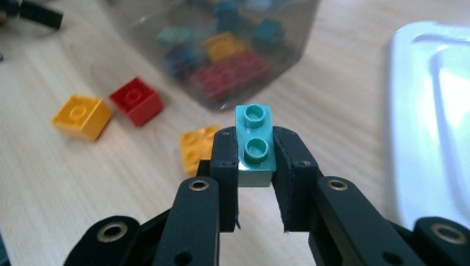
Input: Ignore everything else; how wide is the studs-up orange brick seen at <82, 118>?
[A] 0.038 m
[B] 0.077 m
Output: A
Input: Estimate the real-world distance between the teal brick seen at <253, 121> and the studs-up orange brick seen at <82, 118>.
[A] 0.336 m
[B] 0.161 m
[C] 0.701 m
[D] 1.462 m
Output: B
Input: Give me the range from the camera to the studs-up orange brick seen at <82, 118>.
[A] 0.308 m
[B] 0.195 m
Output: B
